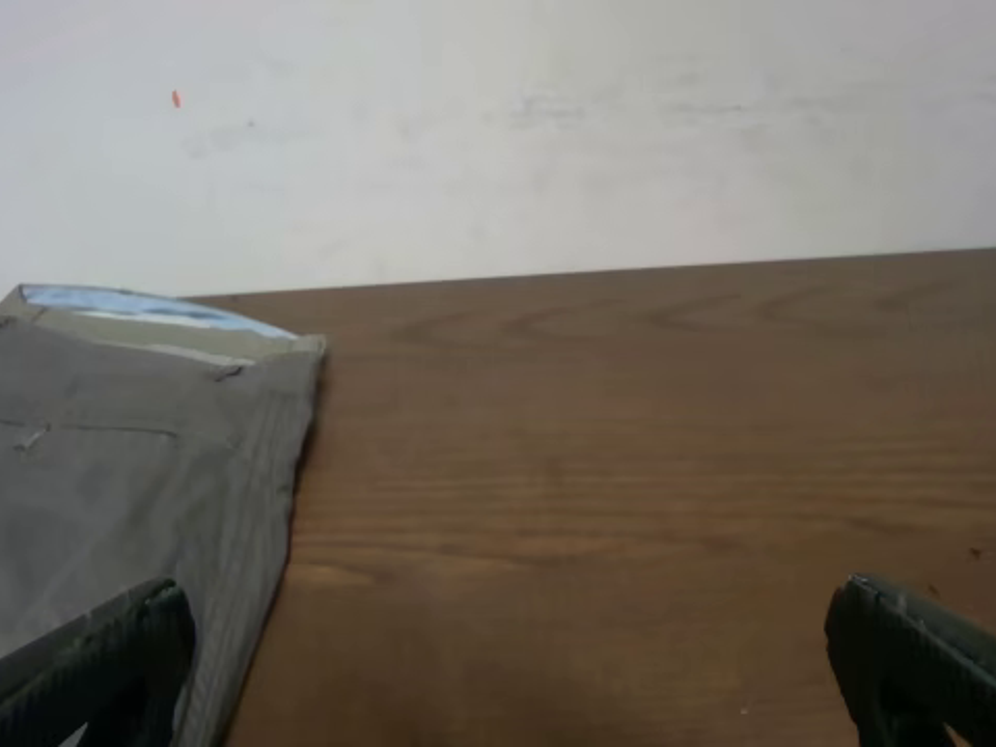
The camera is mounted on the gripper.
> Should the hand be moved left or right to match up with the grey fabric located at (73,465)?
Left.
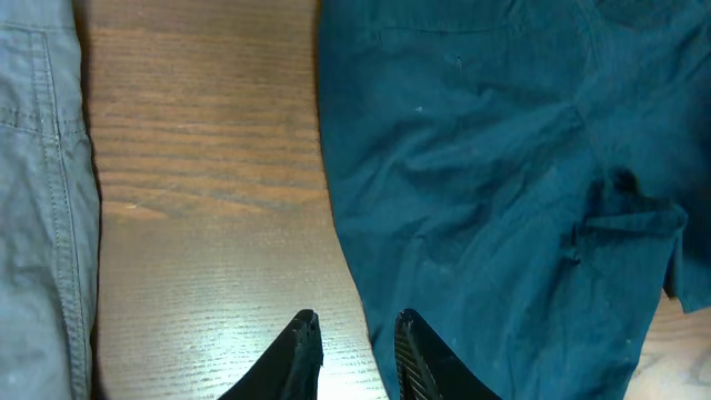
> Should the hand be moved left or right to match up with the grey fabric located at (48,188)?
Left.
